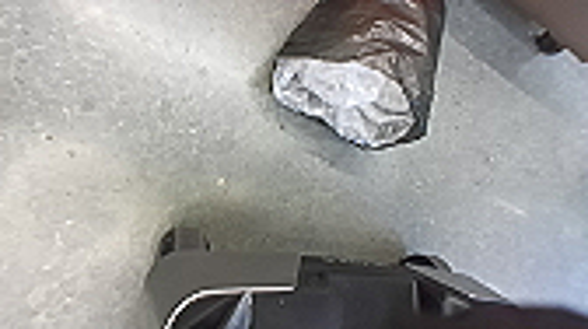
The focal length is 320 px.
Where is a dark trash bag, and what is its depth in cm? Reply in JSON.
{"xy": [376, 40], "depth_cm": 51.8}
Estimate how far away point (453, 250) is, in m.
0.936
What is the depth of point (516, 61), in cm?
103.2
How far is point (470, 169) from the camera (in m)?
0.962
